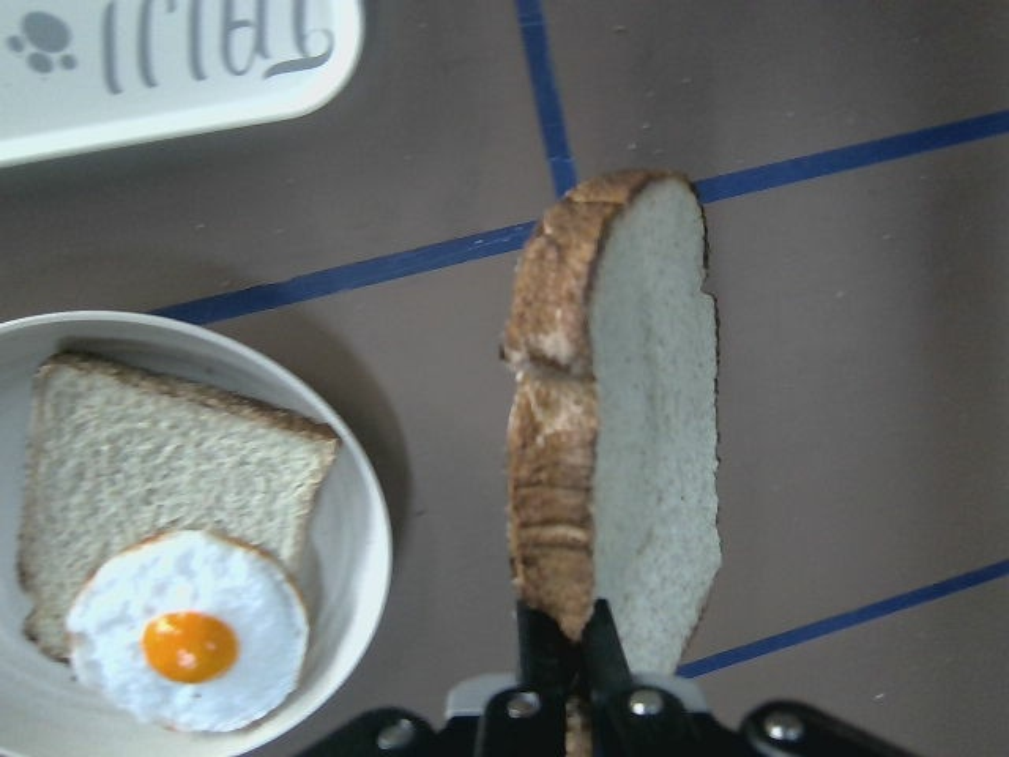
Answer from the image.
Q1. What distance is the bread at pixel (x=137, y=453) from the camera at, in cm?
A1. Estimated at 27.4 centimetres.

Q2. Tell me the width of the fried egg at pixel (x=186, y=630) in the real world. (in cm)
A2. Just about 9.1 centimetres.

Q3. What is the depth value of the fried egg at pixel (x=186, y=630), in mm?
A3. I'd estimate 286 millimetres.

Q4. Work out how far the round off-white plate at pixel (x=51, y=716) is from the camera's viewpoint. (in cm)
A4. Depth: 30.4 centimetres.

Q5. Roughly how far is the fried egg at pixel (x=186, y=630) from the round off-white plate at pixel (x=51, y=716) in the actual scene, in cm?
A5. Roughly 8.0 centimetres in a straight line.

